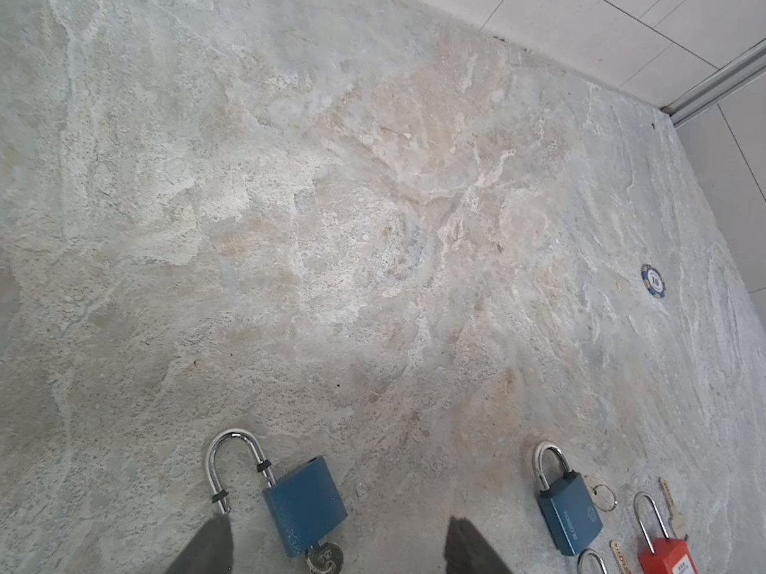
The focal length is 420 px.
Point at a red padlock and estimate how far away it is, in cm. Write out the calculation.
Location: (671, 573)
Edge pixels: (642, 568), (689, 549)
Size in the image = sqrt((689 - 642)**2 + (568 - 549)**2) = 51 px
Actual size ~ 4.3 cm
Distance from the camera = focal length * actual size / size in the image = 420 * 4.3 / 51 = 35.4 cm
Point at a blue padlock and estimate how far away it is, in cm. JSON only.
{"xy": [566, 505], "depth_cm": 30.9}
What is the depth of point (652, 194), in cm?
59.0
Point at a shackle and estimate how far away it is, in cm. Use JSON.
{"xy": [247, 437], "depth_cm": 23.1}
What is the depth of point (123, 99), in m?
0.271
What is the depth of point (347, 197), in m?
0.330
